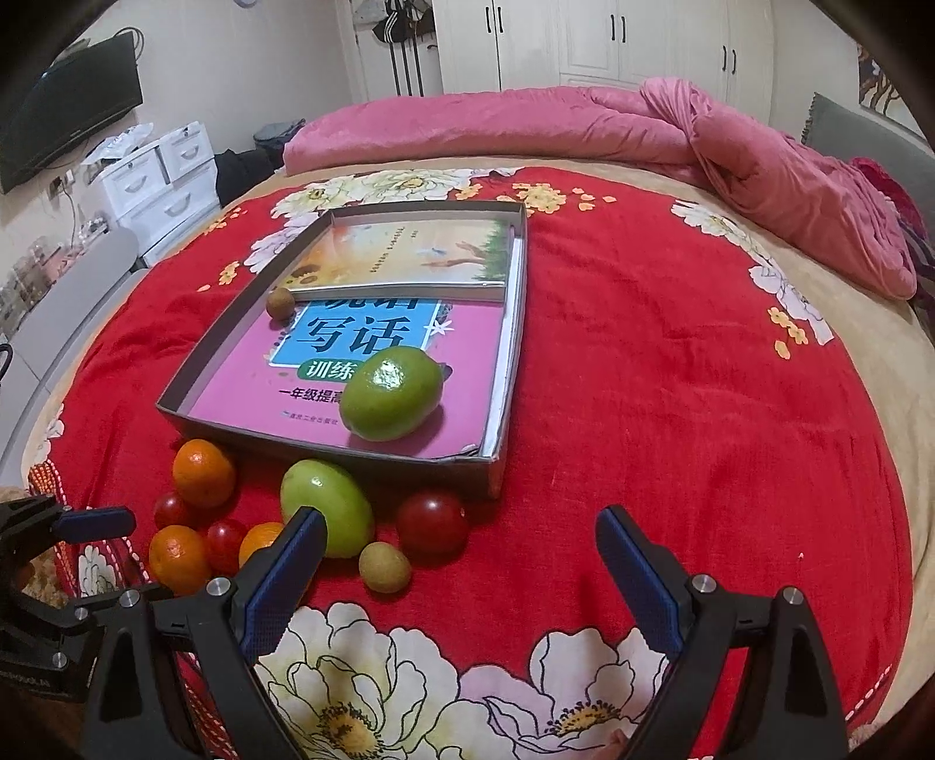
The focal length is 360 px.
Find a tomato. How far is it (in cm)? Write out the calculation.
Pixel: (432, 522)
Edges: (398, 537), (468, 517)
Size in pixels = √((468 − 398)² + (537 − 517)²) = 73 px
Real size ≈ 3.2 cm
Distance from the camera = focal length × real size / size in pixels = 360 × 3.2 / 73 = 15.8 cm
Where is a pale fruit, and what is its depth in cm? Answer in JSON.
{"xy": [383, 566], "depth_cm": 13.8}
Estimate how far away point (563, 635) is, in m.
0.118
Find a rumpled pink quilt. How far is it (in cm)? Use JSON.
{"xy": [585, 123], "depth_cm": 49.5}
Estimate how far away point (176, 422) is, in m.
0.177
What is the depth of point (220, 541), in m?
0.142
